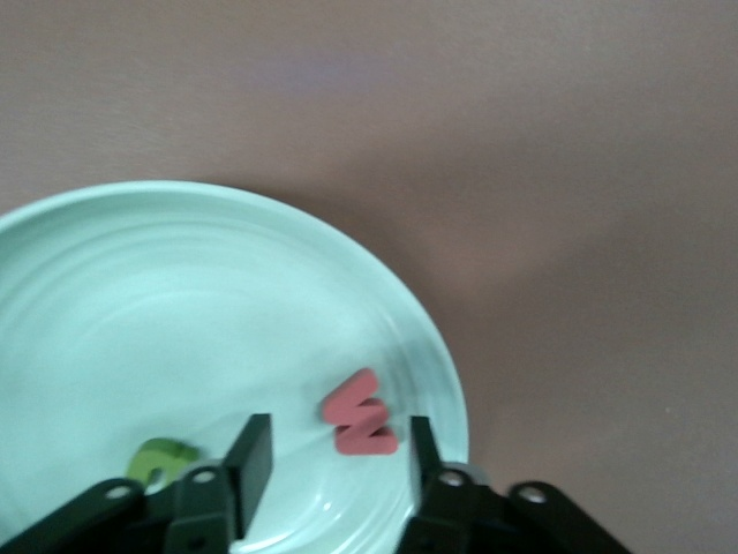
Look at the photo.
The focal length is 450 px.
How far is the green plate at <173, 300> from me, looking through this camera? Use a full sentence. The depth of the green plate at <173, 300> is 16.1 centimetres.
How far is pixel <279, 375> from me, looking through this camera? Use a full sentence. The depth of pixel <279, 375> is 17.2 centimetres.
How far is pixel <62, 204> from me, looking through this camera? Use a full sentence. The depth of pixel <62, 204> is 12.6 centimetres.
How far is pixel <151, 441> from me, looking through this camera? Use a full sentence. The depth of pixel <151, 441> is 17.3 centimetres.
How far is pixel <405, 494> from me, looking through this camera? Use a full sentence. The depth of pixel <405, 494> is 18.0 centimetres.
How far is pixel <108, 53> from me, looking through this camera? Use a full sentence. The depth of pixel <108, 53> is 14.5 centimetres.
